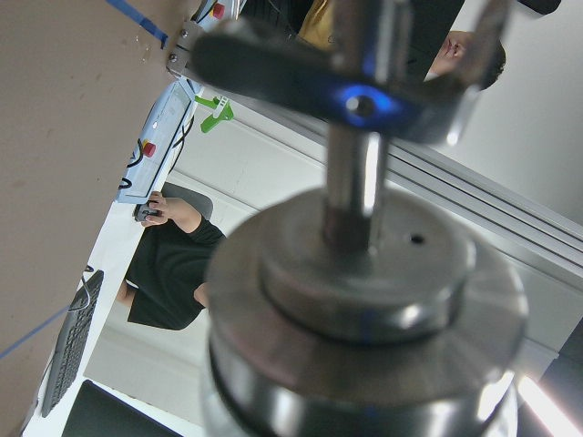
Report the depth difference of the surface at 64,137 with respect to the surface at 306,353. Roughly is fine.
29 cm more distance.
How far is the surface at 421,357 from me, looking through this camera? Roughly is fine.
Depth: 10 cm.
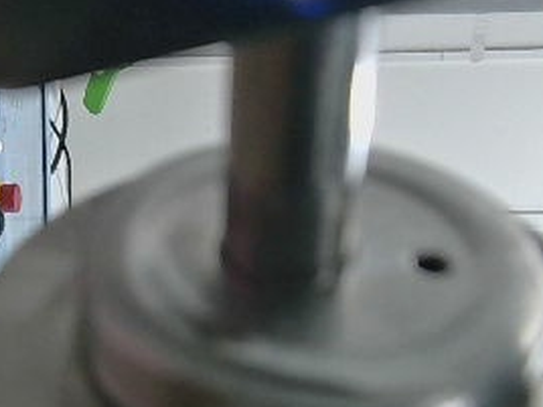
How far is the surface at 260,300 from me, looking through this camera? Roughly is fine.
Depth: 11 cm.
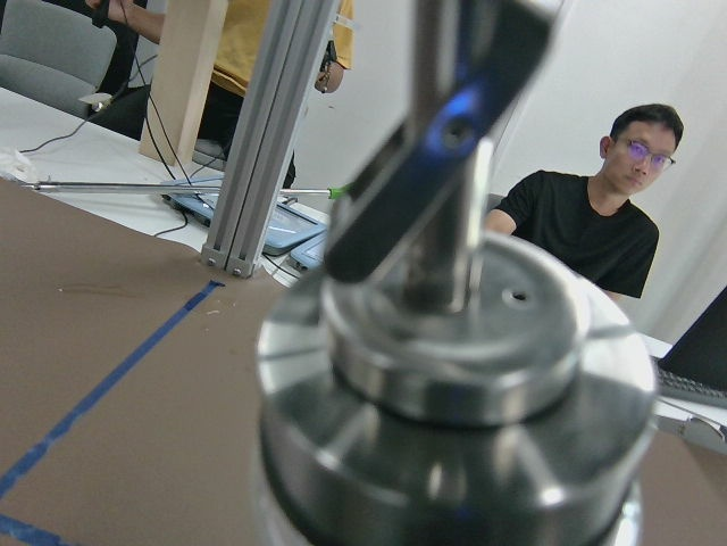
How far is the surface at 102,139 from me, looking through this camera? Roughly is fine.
Depth: 127 cm.
